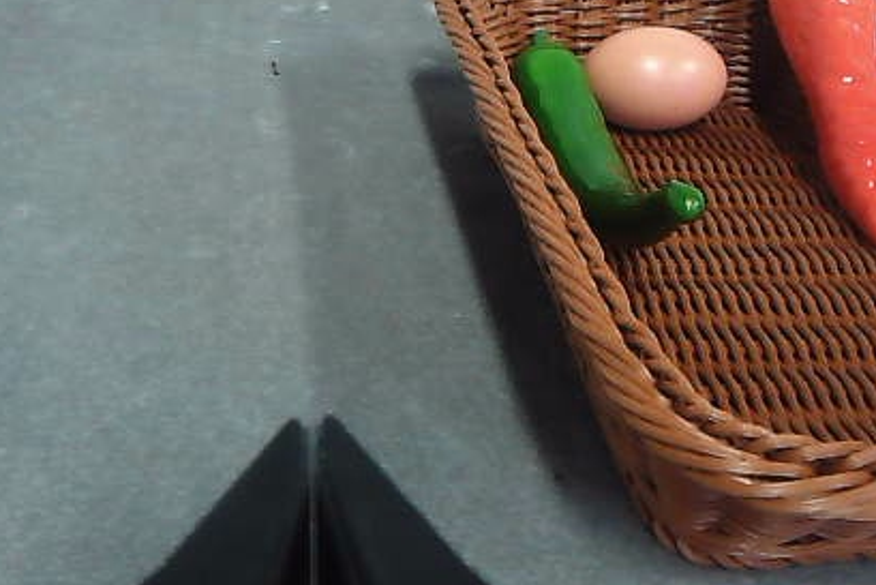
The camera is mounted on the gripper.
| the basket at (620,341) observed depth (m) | 0.230 |
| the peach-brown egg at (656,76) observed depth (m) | 0.402 |
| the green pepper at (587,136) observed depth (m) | 0.364 |
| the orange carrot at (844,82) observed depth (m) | 0.382 |
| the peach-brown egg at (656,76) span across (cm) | 5.6 |
